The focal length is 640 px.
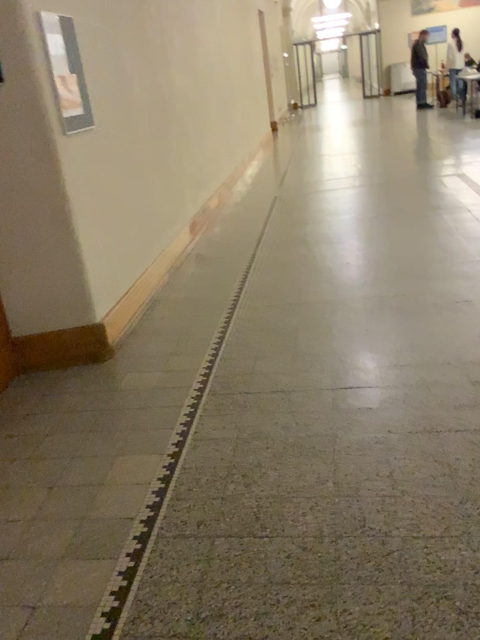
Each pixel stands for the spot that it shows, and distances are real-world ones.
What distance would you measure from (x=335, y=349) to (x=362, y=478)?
112cm

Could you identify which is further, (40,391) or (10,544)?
(40,391)

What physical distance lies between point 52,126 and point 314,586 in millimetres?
2527

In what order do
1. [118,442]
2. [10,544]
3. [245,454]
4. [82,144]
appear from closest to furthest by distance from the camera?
[10,544]
[245,454]
[118,442]
[82,144]

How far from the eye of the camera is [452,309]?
3.63 meters

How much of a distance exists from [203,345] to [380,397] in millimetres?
1166

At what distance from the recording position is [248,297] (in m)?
4.25

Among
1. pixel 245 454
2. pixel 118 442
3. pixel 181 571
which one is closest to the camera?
pixel 181 571

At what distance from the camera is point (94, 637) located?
5.78ft

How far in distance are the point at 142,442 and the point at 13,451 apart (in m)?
0.59

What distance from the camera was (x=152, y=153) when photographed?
4957 mm

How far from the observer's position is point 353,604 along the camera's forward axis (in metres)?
1.76

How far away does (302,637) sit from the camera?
168cm

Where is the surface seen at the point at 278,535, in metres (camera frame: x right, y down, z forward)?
(0.12, 0.70, 2.07)

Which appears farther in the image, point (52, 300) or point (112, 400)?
point (52, 300)

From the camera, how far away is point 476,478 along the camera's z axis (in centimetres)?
221

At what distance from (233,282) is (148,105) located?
5.25 feet

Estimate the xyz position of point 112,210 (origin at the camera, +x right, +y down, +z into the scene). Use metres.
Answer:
(-0.82, -0.70, 4.08)

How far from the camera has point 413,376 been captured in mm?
2950

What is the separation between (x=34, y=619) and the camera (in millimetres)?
1852

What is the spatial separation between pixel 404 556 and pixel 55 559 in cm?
111

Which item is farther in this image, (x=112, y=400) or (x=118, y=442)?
(x=112, y=400)

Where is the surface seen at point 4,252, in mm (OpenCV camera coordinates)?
(-1267, -362, 3387)
